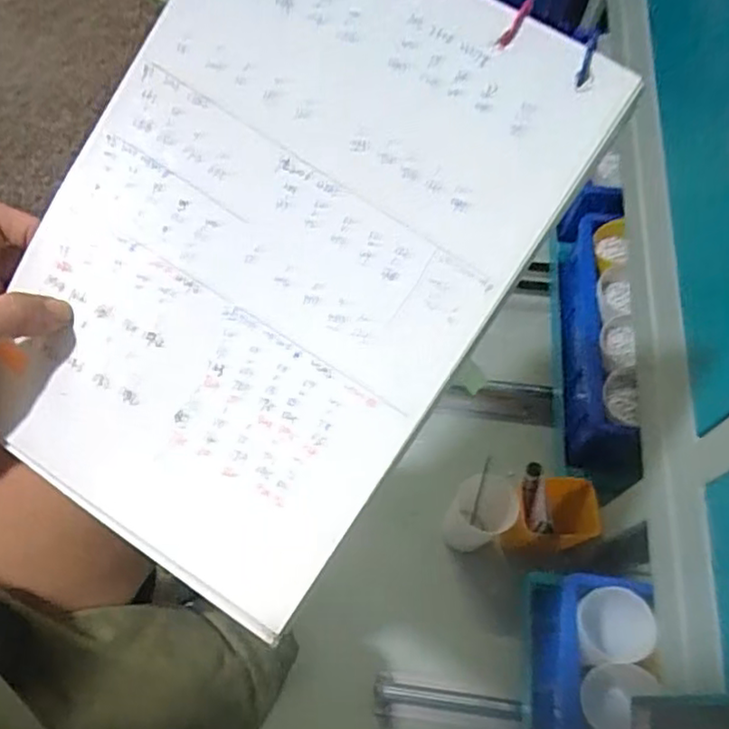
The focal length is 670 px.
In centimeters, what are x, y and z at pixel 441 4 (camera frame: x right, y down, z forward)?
(3.0, -15.0, 31.6)

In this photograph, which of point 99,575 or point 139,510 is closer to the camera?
point 139,510

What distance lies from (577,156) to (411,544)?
0.537 m

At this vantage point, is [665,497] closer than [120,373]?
No

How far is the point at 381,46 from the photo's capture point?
1.055 ft

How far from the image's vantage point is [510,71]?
1.076 feet

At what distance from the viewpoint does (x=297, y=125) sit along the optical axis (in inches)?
12.67

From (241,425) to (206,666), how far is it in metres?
0.204

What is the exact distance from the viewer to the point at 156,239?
0.318 meters

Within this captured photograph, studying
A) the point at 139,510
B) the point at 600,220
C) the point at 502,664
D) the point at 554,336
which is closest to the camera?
the point at 139,510

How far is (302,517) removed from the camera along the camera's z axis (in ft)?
1.006

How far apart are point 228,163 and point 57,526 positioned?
0.671ft

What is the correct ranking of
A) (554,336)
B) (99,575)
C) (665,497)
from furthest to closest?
(554,336), (665,497), (99,575)

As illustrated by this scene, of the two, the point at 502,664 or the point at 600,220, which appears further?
the point at 600,220

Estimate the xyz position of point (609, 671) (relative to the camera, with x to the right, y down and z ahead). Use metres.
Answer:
(0.200, 0.256, 0.557)

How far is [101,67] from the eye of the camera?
1.830m

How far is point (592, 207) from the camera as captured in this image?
2.709 feet

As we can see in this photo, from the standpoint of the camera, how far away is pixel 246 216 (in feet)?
1.055

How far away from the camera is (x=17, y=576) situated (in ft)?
1.147

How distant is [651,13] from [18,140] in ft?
4.558

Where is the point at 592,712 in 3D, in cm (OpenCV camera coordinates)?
(18.6, 28.6, 54.6)

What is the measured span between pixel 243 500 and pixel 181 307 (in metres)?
0.097

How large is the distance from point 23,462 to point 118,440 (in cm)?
5.5
